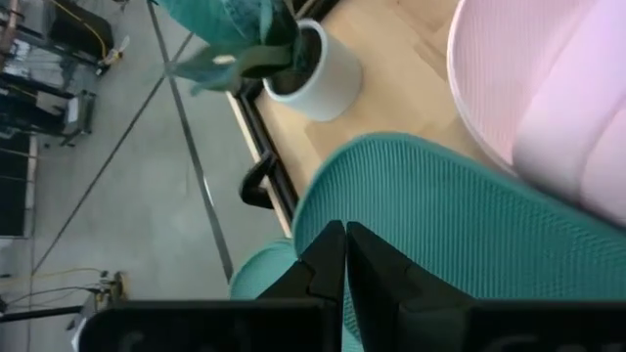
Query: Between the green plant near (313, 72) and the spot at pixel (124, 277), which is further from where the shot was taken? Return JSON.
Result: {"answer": "spot at pixel (124, 277)"}
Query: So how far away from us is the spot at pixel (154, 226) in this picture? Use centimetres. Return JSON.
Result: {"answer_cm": 245.0}
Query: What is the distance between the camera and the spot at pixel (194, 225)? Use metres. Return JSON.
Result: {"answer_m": 2.154}
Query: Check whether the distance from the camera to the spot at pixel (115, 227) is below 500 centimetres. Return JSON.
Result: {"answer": true}
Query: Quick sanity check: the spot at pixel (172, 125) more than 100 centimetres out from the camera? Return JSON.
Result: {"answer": true}
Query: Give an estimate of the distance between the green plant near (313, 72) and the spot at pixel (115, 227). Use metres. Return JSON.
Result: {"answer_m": 3.123}
